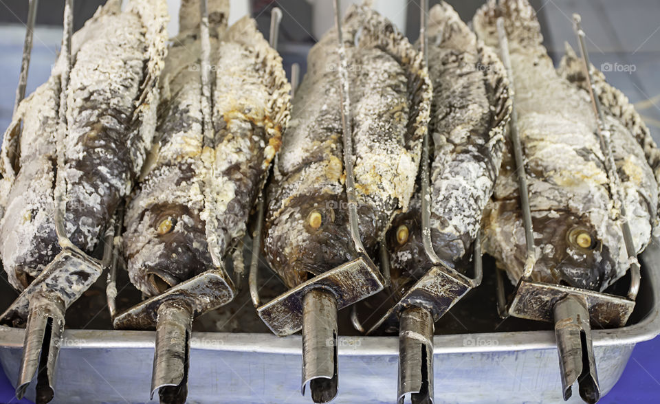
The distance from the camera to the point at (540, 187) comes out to 74.4 cm.
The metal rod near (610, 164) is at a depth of 73.5 cm.
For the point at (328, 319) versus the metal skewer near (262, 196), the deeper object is the metal skewer near (262, 196).
